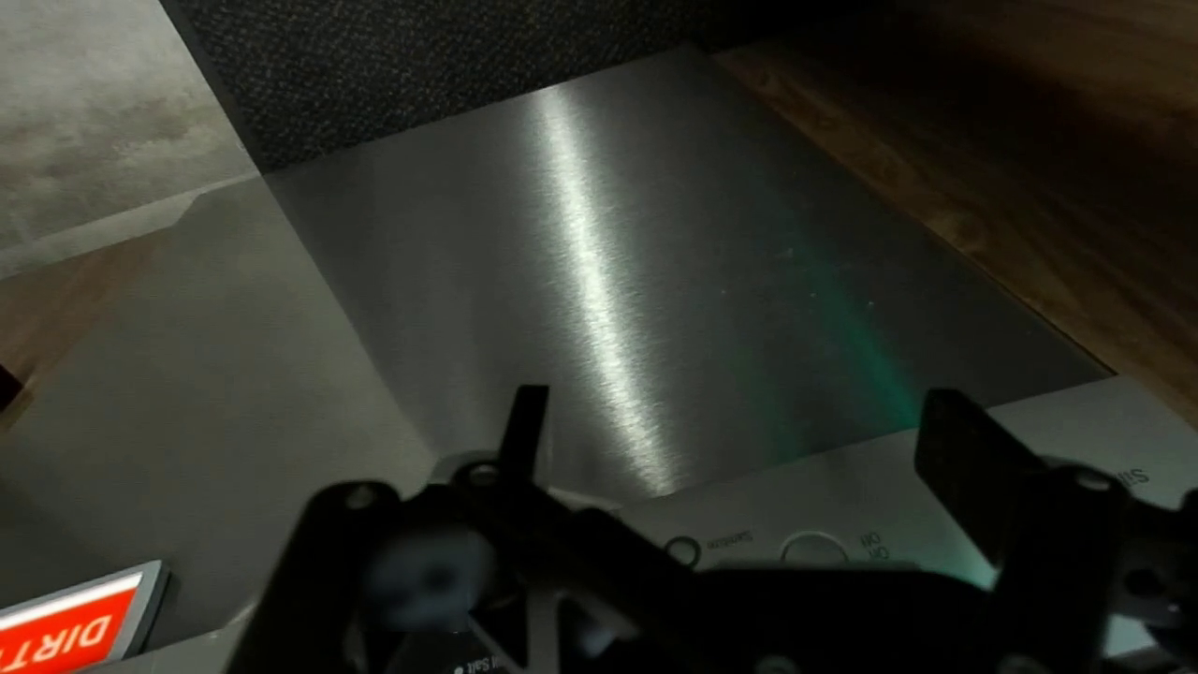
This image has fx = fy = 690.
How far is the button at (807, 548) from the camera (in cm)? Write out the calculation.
Real span ≈ 1.9 cm
Endpoints: (783, 548), (842, 548)
Apparent span = 842 - 783 = 59 px
Distance from the camera = focal length * real span / apparent span = 690 * 1.9 / 59 = 22.2 cm
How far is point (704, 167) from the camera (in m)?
0.514
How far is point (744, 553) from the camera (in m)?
0.234
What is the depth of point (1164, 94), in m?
0.465
